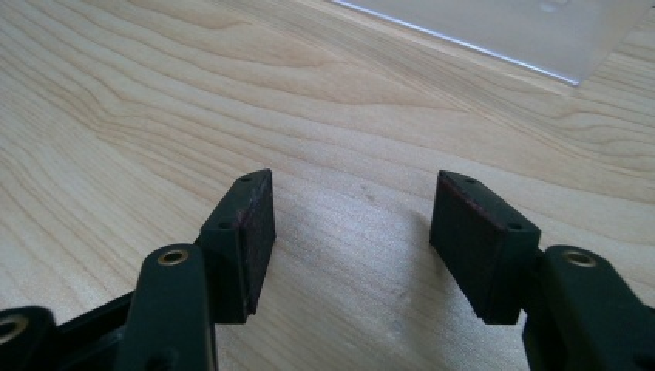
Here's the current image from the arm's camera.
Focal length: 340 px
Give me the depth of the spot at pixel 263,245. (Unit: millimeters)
85
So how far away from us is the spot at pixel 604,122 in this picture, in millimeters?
133
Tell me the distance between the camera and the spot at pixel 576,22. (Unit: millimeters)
124
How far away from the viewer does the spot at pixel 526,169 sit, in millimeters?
123
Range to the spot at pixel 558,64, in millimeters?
139
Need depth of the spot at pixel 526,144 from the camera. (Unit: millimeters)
128
